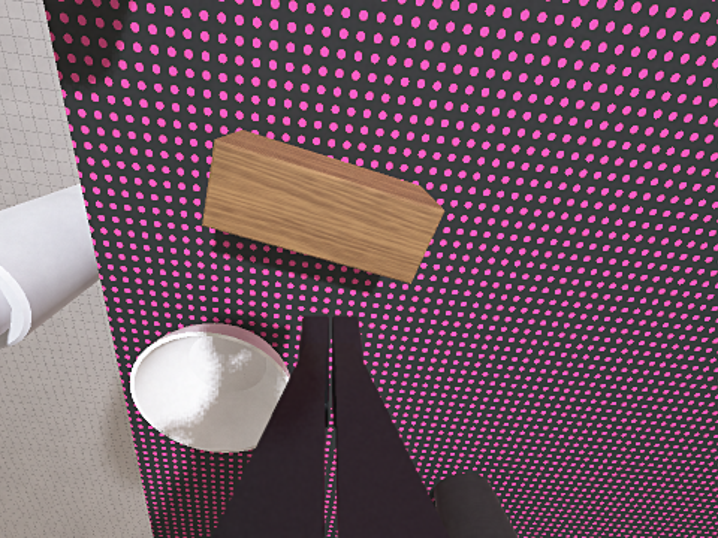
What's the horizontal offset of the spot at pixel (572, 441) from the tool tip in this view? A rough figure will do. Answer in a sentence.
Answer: Compared with the fingertips, the spot at pixel (572, 441) sits off to the side by 23 centimeters right.
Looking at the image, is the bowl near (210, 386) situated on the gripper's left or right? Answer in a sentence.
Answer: With respect to the fingers, the bowl near (210, 386) is located on the left.
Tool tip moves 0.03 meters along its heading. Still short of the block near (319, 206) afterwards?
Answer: Yes
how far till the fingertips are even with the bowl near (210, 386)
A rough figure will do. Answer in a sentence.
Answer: In the pointing direction, the distance still to close between the jaws and the bowl near (210, 386) is 14 centimeters.
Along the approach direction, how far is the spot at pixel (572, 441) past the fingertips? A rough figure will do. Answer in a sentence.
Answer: Measured along the approach axis, the fingertips are short of the spot at pixel (572, 441) by 14 centimeters.
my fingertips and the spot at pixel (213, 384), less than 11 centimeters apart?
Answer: No
